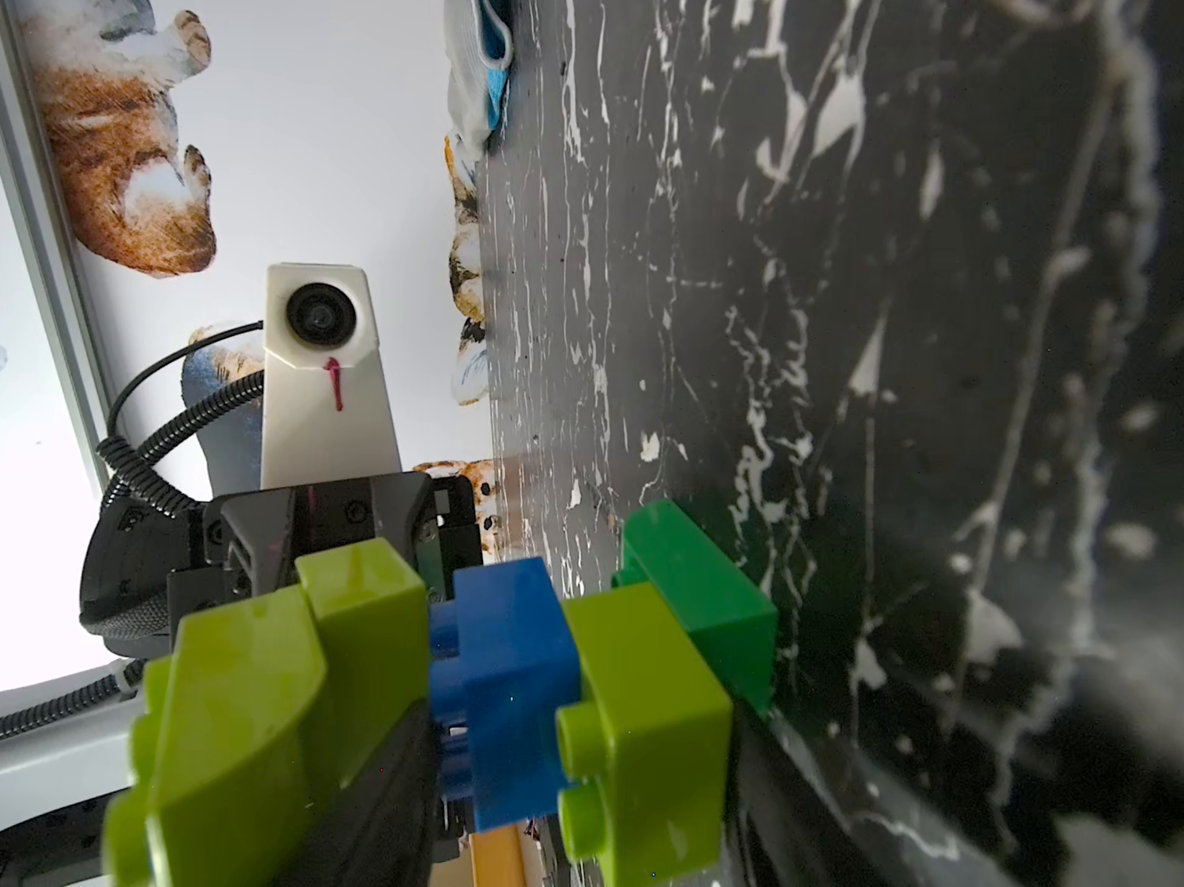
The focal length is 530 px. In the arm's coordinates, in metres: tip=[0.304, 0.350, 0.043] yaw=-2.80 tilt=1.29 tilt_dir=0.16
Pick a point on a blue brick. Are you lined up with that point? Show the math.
Blue brick: pixel (498, 634)
Where the gripper would land, going straight down: (744, 687)
Gap right in the image ≈ -0.002 m
Gap up in the image ≈ 0.020 m
Image right, in the arm's axes = (cos(yaw), sin(yaw)) = (cos(-2.80), sin(-2.80)) = (-0.942, -0.335)
Image up, in the arm's axes = (-sin(yaw), cos(yaw)) = (0.335, -0.942)
Move = gap right × image right + gap up × image up = -0.002 × (-0.942, -0.335) + 0.020 × (0.335, -0.942) = (0.009, -0.018) m
Target = tip + move = (0.304, 0.350) + (0.009, -0.018) = (0.313, 0.332) m
Distance to move = √(0.009² + (-0.018)²) = 0.02012 m
Lined up (within 0.02 m)? 0.02012 ≥ 0.02, so no
